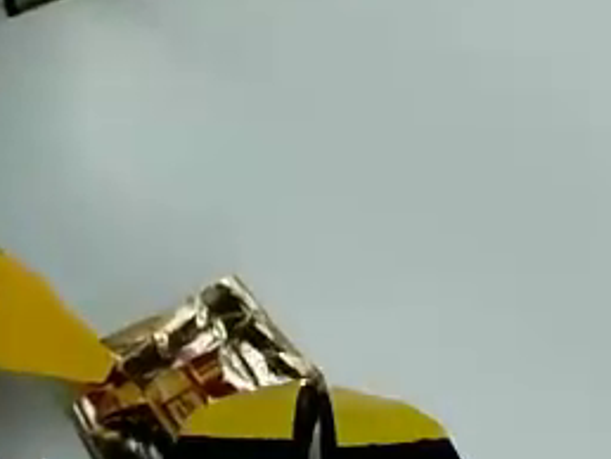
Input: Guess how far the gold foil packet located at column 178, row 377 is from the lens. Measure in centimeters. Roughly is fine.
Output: It's roughly 14 cm from the lens.
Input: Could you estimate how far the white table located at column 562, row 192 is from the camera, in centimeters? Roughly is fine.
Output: It's 20 cm away.
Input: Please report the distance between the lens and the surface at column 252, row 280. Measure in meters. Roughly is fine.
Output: The camera is 0.17 m from the surface at column 252, row 280.
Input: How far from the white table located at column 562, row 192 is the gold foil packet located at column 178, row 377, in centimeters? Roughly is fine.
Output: Around 17 cm.
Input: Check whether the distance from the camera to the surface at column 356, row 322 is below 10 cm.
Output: no
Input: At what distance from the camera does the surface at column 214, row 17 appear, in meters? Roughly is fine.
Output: Roughly 0.34 m.
